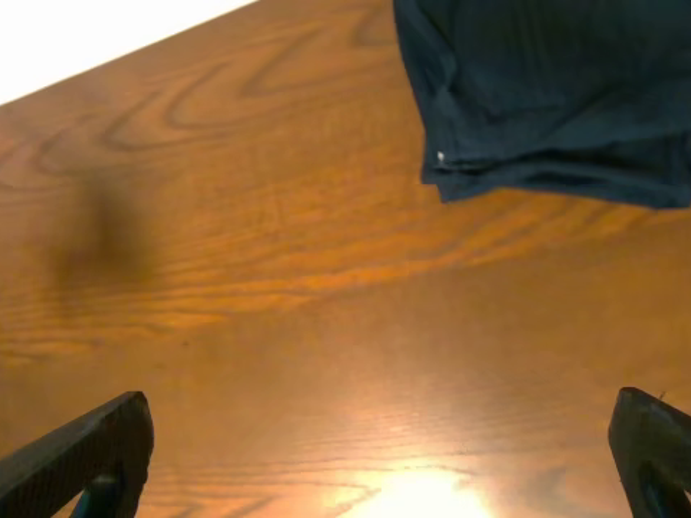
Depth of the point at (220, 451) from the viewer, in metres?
0.480 m from the camera.

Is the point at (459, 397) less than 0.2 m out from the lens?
No

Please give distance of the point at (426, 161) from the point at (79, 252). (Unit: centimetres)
Best guess: 42.7 cm.

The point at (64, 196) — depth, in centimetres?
About 59.7 cm.

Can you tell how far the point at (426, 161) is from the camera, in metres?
Maybe 0.423 m.

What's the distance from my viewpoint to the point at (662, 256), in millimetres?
Close to 364 mm.

